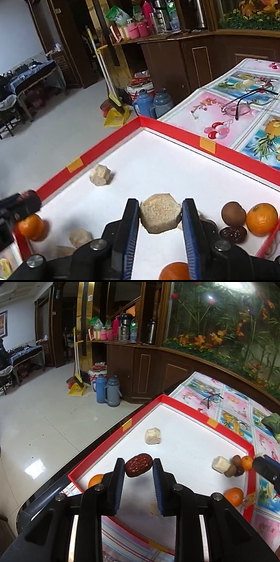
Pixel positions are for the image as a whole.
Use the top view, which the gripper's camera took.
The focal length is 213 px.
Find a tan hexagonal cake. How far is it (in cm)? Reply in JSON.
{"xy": [159, 212], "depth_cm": 11.9}
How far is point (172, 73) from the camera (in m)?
1.487
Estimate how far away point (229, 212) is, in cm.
18.5
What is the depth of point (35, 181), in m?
1.709
